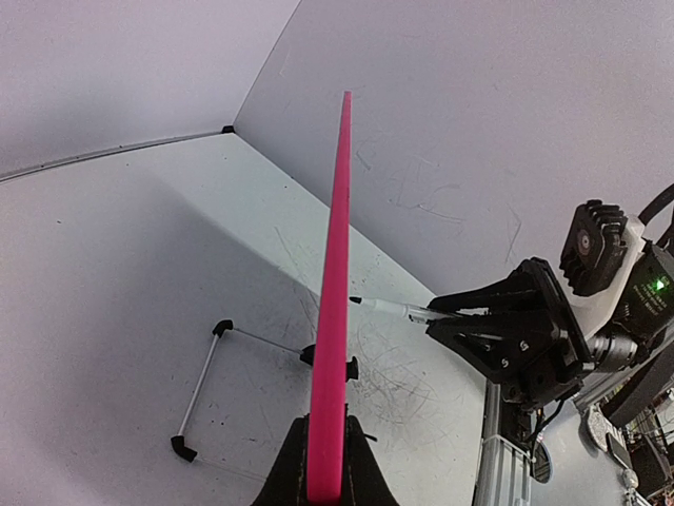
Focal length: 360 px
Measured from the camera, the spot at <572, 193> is 21.8 in away.
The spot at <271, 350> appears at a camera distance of 15.4 in.
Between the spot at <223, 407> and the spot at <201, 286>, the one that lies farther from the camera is the spot at <201, 286>.
